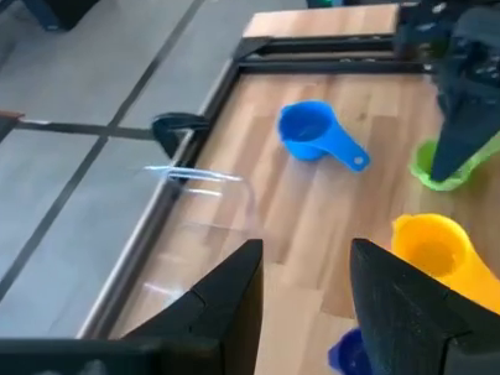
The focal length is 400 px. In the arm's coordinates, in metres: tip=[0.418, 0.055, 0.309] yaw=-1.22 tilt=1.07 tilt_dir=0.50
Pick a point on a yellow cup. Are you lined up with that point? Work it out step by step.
Yellow cup: pixel (430, 243)
Going straight down, the gripper lands: below the picture
Error right in the picture ≈ 0.074 m
Error up in the picture ≈ 0.168 m
Picture right, in the arm's axes = (cos(yaw), sin(yaw)) = (cos(-1.22), sin(-1.22)) = (0.344, -0.939)
Picture up, in the arm's axes = (-sin(yaw), cos(yaw)) = (0.939, 0.344)
Move = error right × picture right + error up × picture up = 0.074 × (0.344, -0.939) + 0.168 × (0.939, 0.344) = (0.183, -0.012) m
Target = tip + move = (0.418, 0.055) + (0.183, -0.012) = (0.601, 0.043) m
Length of the move = √(0.183² + (-0.012)²) = 0.183 m
Lined up (within 0.02 m)? 0.183 ≥ 0.02, so no
